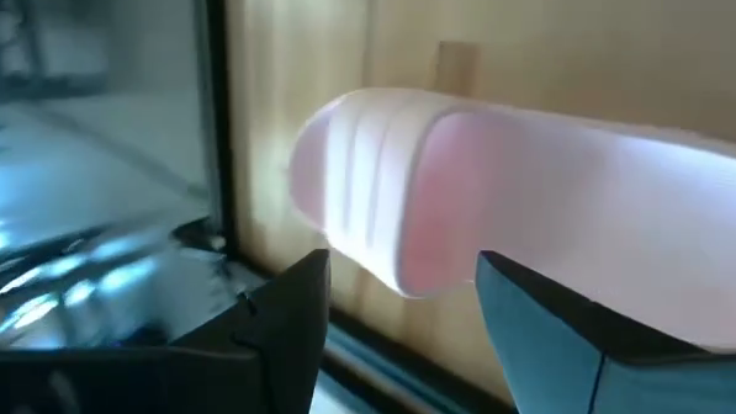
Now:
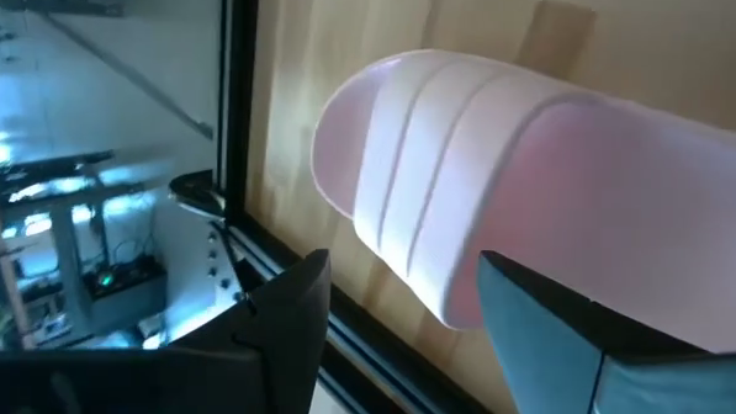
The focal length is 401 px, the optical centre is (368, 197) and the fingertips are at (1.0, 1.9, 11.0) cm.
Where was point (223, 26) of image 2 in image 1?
[203, 93]
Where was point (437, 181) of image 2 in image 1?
[377, 188]
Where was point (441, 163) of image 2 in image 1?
[378, 170]
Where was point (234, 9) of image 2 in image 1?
[211, 78]
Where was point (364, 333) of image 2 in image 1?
[356, 334]
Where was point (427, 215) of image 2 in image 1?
[375, 211]
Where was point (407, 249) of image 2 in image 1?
[366, 241]
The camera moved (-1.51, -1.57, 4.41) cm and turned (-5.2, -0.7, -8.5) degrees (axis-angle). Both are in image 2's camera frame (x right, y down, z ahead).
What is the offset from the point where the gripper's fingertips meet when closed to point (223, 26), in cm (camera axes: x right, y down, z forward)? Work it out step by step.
Match in image 1: (203, 93)
Lens distortion: small
Corrected for the turn = (203, 93) rotated by (5.2, 0.7, 8.5) degrees = (224, 30)
Parallax in y = 30 - 26 = 4 px, too small to triangulate
Depth ≈ 27.0 cm
Right of the camera ≈ -9.8 cm
Down from the camera ≈ -11.7 cm
Offset = (right, down, depth) - fingertips = (-9.8, -11.7, 27.0) - (1.0, 1.9, 11.0) = (-10.8, -13.6, 16.0) cm
Between the fingers? no
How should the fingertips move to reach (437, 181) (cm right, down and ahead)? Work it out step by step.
Match in image 1: (377, 188)
Lens distortion: small
Corrected for the turn = (377, 188) rotated by (5.2, 0.7, 8.5) degrees = (386, 153)
Parallax in x = 386 - 437 = -51 px
Pixels from centre = 386 - 368 = 18 px
Depth = (focal length * move right - pixels from centre * move ahead) / parallax = (401 * (-1.51) - 18 * 4.41) / (-51) = (-605.51 - 79.38) / (-51) = -684.89 / (-51) = 13.4 cm
Right of the camera = (x - centre x) * depth / focal length = (437 - 368) * 13.4 / 401 = 2.3 cm
Down from the camera = (y - centre y) * depth / focal length = (181 - 197) * 13.4 / 401 = -0.5 cm
Offset = (right, down, depth) - fingertips = (2.3, -0.5, 13.4) - (1.0, 1.9, 11.0) = (1.3, -2.4, 2.4) cm
Between the fingers? no
